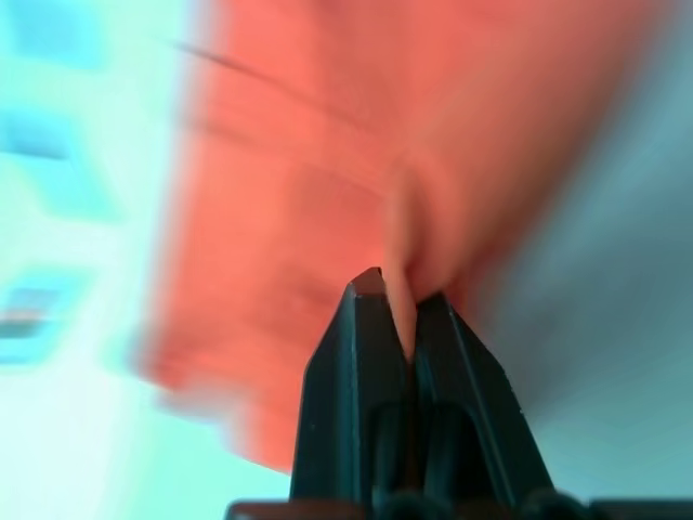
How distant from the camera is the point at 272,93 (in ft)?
0.455

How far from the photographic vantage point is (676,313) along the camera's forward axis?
103 mm

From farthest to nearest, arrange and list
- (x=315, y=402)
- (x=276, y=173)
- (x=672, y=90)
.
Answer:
(x=276, y=173)
(x=672, y=90)
(x=315, y=402)

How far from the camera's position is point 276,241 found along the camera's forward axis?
0.146m

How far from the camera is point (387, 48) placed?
121mm

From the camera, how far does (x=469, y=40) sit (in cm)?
11.4

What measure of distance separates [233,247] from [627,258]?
12.0cm

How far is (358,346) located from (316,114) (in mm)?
89

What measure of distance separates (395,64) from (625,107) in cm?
5.9

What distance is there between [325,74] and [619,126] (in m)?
0.079

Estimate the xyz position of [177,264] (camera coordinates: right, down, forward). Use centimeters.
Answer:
(-6.5, 0.1, 16.7)

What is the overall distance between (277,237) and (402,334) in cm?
8.6

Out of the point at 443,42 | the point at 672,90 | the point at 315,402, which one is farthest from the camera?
the point at 443,42

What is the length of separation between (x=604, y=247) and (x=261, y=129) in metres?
0.108

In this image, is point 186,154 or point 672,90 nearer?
point 672,90

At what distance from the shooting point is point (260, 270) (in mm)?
151

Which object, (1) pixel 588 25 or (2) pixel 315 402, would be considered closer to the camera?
(2) pixel 315 402

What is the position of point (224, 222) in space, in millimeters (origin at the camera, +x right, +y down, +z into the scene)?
(-43, -14, 154)

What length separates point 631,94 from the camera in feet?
0.315

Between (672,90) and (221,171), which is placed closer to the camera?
(672,90)

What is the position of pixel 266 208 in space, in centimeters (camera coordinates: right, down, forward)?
(-2.6, -1.8, 14.6)

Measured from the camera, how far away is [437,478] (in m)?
0.064

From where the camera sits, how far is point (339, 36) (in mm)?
126
